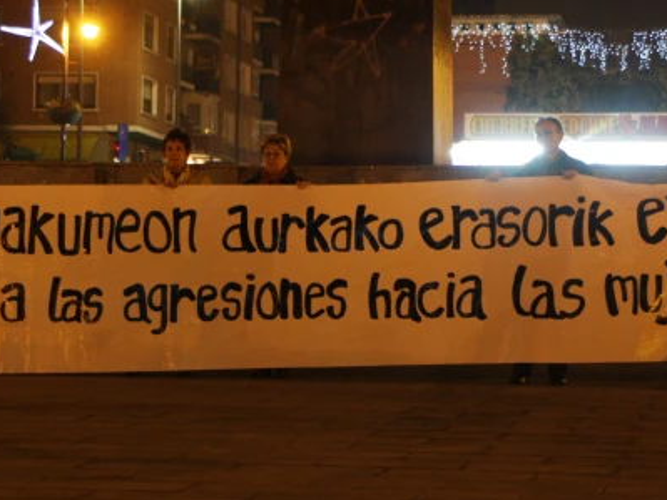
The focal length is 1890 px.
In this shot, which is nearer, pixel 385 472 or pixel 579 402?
pixel 385 472

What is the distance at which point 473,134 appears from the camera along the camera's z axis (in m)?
62.8

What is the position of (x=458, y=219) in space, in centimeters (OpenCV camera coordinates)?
(87, -21, 1302)

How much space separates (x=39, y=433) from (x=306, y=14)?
6.04m

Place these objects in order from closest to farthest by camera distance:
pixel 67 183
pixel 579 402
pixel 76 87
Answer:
pixel 579 402
pixel 67 183
pixel 76 87

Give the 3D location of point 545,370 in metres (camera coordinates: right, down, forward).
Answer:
(1.62, 0.92, 14.41)

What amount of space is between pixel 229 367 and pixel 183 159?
1.47 metres

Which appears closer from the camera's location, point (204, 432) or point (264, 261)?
point (204, 432)

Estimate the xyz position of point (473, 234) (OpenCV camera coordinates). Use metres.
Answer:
(0.97, -0.10, 13.02)

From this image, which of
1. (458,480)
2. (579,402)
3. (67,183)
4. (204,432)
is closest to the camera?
(458,480)

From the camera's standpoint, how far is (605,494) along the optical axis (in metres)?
7.80

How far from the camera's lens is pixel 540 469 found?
8.54 metres

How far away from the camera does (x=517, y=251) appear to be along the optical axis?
12988 mm

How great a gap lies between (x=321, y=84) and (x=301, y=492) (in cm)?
756

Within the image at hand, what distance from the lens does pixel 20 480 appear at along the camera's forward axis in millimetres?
8097

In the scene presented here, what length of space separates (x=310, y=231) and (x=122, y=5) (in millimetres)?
66389

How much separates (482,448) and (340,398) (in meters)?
2.65

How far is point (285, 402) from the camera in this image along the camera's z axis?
11532 millimetres

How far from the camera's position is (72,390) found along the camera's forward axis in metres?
12.3

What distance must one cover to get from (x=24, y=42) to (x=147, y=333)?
6590 cm

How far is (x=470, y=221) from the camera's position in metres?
13.0

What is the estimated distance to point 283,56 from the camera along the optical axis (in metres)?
15.1

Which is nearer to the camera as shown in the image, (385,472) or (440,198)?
(385,472)
